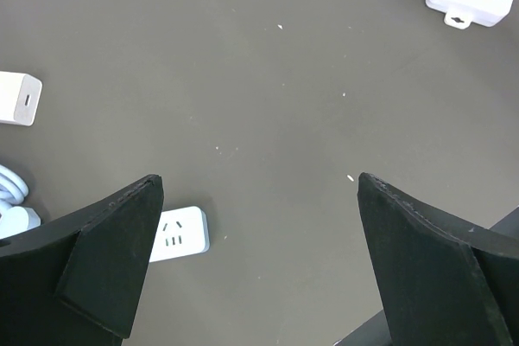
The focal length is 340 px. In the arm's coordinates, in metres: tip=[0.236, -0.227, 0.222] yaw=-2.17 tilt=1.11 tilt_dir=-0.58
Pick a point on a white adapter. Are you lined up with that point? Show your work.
White adapter: at (181, 233)
Going straight down, the gripper lands at: (271, 205)
Error right in the image ≈ -0.084 m
Error up in the image ≈ -0.027 m
Image right, in the arm's axes = (cos(yaw), sin(yaw)) = (cos(-2.17), sin(-2.17)) = (-0.564, -0.826)
Image up, in the arm's axes = (-sin(yaw), cos(yaw)) = (0.826, -0.564)
Move = error right × image right + error up × image up = -0.084 × (-0.564, -0.826) + (-0.027) × (0.826, -0.564) = (0.025, 0.085) m
Goal = tip + move = (0.236, -0.227) + (0.025, 0.085) = (0.261, -0.142) m
Distance to move = √(0.025² + 0.085²) = 0.089 m
Lined up (within 0.02 m)? 0.089 ≥ 0.02, so no
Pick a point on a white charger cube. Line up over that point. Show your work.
White charger cube: at (7, 95)
Going straight down, the gripper lands at: (271, 205)
Error right in the image ≈ -0.279 m
Error up in the image ≈ 0.114 m
Image right, in the arm's axes = (cos(yaw), sin(yaw)) = (cos(-2.17), sin(-2.17)) = (-0.564, -0.826)
Image up, in the arm's axes = (-sin(yaw), cos(yaw)) = (0.826, -0.564)
Move = error right × image right + error up × image up = -0.279 × (-0.564, -0.826) + 0.114 × (0.826, -0.564) = (0.252, 0.166) m
Goal = tip + move = (0.236, -0.227) + (0.252, 0.166) = (0.488, -0.061) m
Distance to move = √(0.252² + 0.166²) = 0.302 m
Lined up already (within 0.02 m)? 0.302 ≥ 0.02, so no
